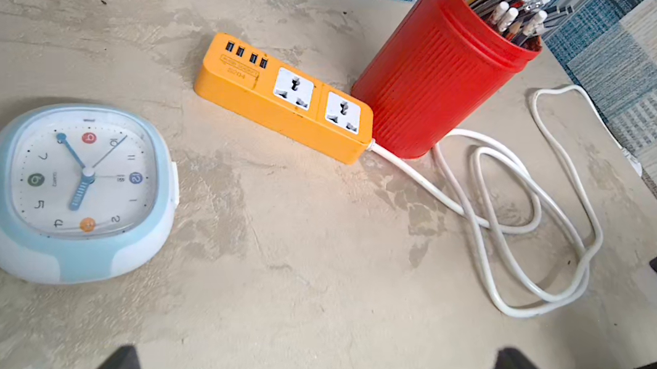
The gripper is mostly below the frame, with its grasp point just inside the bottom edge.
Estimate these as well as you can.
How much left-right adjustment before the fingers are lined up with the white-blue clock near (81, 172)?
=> Left by 13.5 centimetres
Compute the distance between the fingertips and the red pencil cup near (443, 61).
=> 29.2 centimetres
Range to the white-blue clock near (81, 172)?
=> 23.2 centimetres
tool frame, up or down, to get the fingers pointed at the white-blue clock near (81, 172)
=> Down
